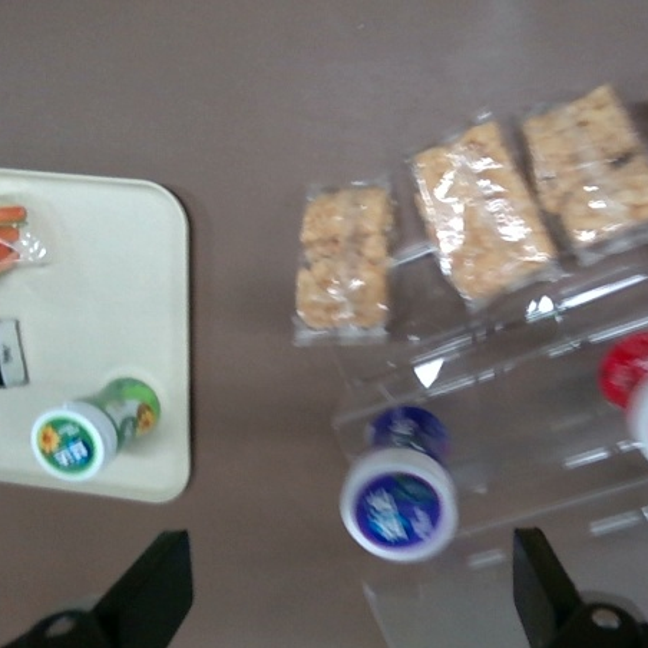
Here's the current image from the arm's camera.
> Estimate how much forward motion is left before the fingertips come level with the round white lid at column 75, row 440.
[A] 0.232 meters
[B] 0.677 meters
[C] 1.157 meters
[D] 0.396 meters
A
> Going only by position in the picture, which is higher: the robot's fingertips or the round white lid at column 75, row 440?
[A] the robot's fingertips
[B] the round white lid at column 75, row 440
B
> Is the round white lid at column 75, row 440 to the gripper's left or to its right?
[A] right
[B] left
B
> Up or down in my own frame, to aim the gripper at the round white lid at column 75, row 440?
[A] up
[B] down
B
